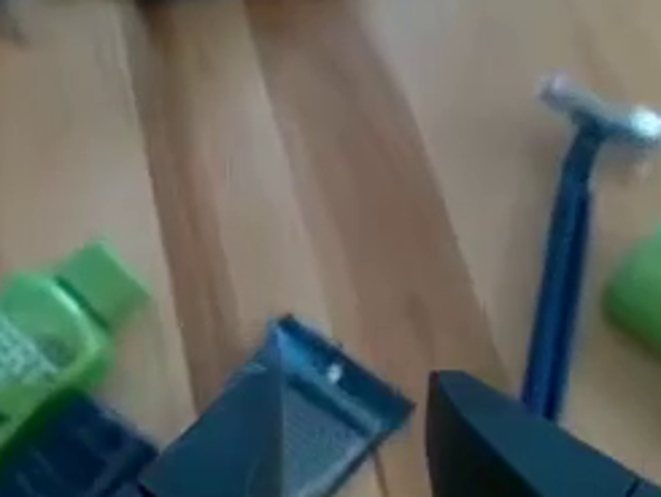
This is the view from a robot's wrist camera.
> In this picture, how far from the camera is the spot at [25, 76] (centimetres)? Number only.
29.1
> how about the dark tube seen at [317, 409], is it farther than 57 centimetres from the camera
no
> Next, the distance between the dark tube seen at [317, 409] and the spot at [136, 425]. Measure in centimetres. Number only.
5.1
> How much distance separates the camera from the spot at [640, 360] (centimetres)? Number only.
25.1
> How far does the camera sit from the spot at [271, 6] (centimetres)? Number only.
30.5
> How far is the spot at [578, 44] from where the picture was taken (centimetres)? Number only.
30.0
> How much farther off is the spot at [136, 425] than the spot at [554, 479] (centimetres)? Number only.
16.5
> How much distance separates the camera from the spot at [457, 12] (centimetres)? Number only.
30.5
